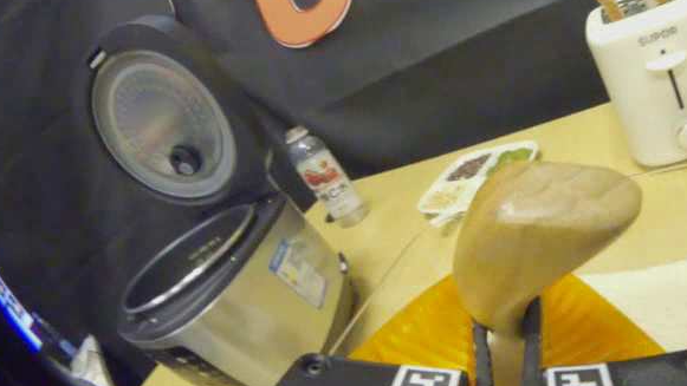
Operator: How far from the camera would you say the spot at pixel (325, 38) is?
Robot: ~0.766 m
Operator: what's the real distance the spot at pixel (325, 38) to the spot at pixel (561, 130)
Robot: ~0.535 m
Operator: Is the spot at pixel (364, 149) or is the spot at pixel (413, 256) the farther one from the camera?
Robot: the spot at pixel (364, 149)
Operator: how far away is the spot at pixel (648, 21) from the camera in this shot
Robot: ~0.209 m
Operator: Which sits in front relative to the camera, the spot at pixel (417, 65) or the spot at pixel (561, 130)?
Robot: the spot at pixel (561, 130)
